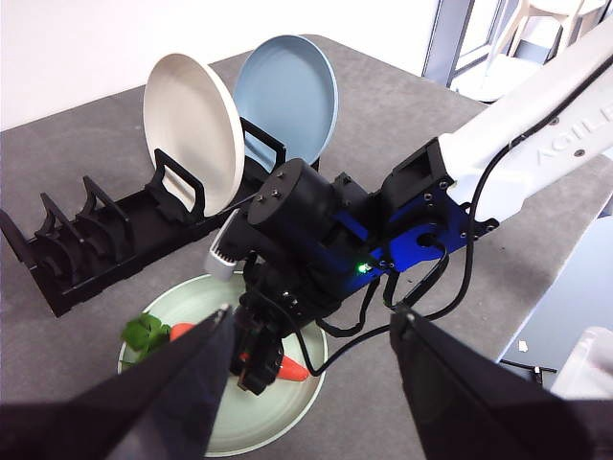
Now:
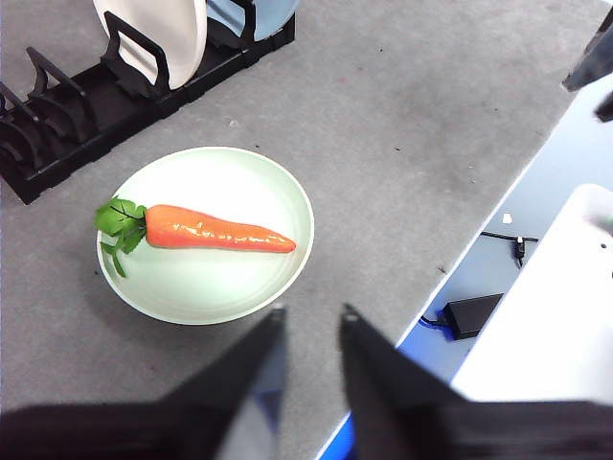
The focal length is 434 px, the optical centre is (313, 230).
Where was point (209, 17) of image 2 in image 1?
[246, 155]
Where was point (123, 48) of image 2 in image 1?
[166, 178]
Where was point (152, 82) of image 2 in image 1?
[189, 210]
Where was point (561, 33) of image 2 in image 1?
[562, 179]
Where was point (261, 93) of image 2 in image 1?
hidden
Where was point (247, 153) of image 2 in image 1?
hidden
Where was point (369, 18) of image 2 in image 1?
[385, 160]
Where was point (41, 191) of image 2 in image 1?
[73, 305]
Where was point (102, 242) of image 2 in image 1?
[123, 361]
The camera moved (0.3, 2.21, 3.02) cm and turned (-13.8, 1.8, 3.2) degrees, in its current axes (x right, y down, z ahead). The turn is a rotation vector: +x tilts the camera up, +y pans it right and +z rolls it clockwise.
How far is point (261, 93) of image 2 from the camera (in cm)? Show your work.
Match in image 1: hidden, so can't triangulate
Estimated depth ≈ 54.8 cm
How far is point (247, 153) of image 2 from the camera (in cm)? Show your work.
Match in image 1: hidden, so can't triangulate
Estimated depth ≈ 46.8 cm
